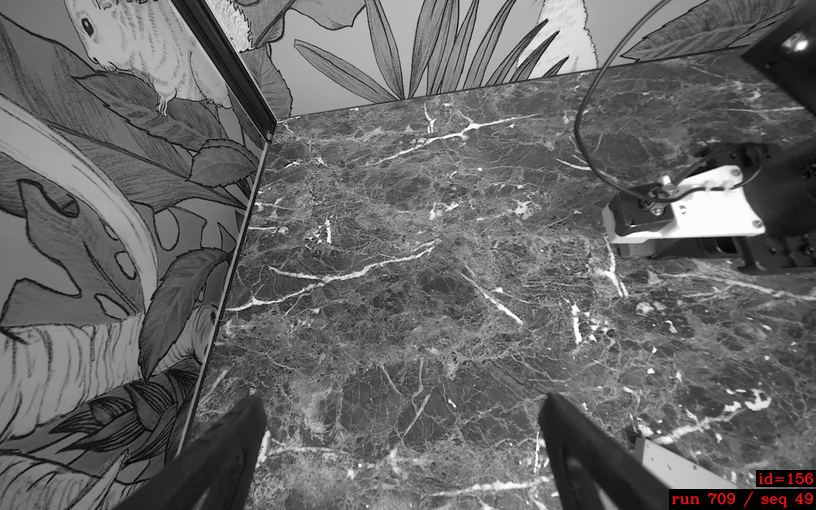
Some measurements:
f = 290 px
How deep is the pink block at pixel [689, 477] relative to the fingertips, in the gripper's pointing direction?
About 0.060 m along the axis.
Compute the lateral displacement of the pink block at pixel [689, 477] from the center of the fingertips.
Should be 0.225 m right.
